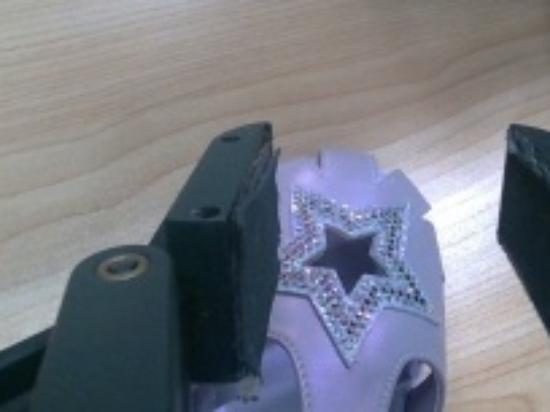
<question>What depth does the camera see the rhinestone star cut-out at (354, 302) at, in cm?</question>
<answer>13.2</answer>
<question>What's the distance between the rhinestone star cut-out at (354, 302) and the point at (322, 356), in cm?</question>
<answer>1.5</answer>
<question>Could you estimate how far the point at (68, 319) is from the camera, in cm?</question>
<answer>7.0</answer>
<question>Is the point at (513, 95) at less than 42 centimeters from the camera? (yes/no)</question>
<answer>Yes.</answer>
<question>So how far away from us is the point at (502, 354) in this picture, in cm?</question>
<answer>18.3</answer>
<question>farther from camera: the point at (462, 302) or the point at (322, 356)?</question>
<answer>point at (462, 302)</answer>
